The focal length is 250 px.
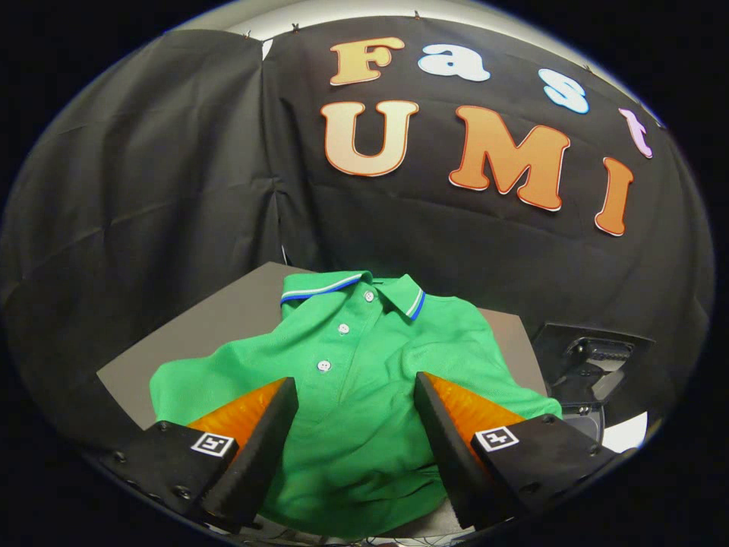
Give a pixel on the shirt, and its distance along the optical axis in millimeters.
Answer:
(355, 365), 170 millimeters

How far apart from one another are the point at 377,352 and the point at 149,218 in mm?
735

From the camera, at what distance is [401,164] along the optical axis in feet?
2.477

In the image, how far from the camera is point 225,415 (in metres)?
0.082

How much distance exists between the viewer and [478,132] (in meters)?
0.602

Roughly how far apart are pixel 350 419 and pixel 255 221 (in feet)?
3.040

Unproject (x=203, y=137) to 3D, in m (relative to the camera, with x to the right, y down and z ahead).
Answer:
(-0.505, -0.511, 0.551)

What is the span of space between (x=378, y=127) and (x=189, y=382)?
0.902 m

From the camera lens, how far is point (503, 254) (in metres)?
0.752

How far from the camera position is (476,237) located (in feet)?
2.523

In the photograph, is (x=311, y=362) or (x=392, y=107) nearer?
(x=311, y=362)

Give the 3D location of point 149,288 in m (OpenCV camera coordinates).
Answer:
(-0.646, 0.042, 0.544)

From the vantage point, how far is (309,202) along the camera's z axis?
0.972m

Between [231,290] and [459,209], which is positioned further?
[459,209]

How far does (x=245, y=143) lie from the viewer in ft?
2.347

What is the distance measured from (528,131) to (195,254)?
1.178 metres

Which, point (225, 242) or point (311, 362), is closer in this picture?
point (311, 362)

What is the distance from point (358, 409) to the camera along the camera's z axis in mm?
128
